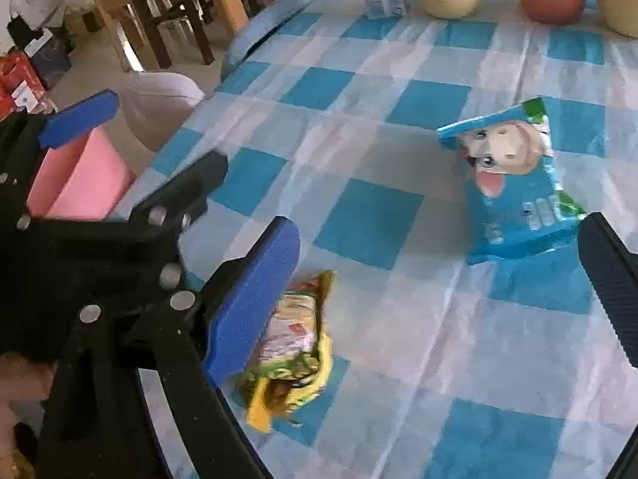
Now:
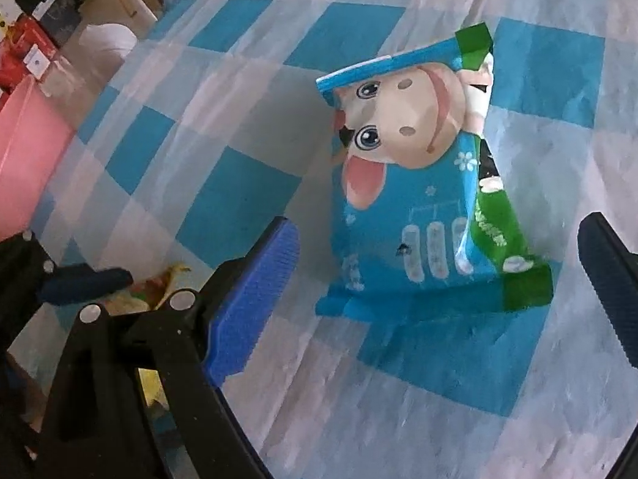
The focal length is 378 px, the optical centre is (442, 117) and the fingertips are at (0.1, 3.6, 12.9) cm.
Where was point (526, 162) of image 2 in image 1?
[569, 178]
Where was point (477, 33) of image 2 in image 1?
[536, 103]
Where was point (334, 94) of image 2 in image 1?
[455, 137]
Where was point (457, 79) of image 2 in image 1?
[533, 129]
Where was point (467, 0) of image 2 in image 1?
[513, 84]
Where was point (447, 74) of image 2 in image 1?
[526, 126]
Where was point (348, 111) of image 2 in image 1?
[471, 146]
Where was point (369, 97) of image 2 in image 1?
[482, 138]
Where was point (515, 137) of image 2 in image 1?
[561, 164]
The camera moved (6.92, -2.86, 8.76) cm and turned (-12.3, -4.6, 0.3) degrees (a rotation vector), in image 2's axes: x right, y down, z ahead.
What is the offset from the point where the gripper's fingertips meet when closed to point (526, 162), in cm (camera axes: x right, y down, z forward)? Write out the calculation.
Match in image 1: (569, 178)
Lens distortion: too large to triangulate
Depth by eye ≈ 14.3 cm
Right of the camera = (x - centre x) · depth / focal length = (526 - 442) · 14.3 / 378 = 3.2 cm
Down from the camera = (y - centre y) · depth / focal length = (162 - 117) · 14.3 / 378 = 1.7 cm
From the fingertips = (right, down, depth) - fingertips = (3.2, 1.7, 14.3) - (0.1, 3.6, 12.9) = (3.1, -1.9, 1.4) cm
Is that point where the fingertips would close? no
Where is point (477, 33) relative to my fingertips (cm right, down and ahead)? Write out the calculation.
Match in image 1: (536, 103)
Lens distortion: small
With the camera's turn undone = (536, 103) rotated by (12.3, 4.6, -0.3) degrees = (572, 18)
Parallax in x = 572 - 477 = 95 px
Pixels from centre = 572 - 442 = 130 px
Depth = (focal length · move right - pixels from centre · move ahead) / parallax = (378 · 6.92 - 130 · 8.76) / 95 = (2615.76 - 1138.8) / 95 = 1476.96 / 95 = 15.5 cm
Right of the camera = (x - centre x) · depth / focal length = (477 - 442) · 15.5 / 378 = 1.4 cm
Down from the camera = (y - centre y) · depth / focal length = (33 - 117) · 15.5 / 378 = -3.4 cm
From the fingertips = (right, down, depth) - fingertips = (1.4, -3.4, 15.5) - (0.1, 3.6, 12.9) = (1.3, -7.0, 2.6) cm
Is that point where the fingertips would close? no
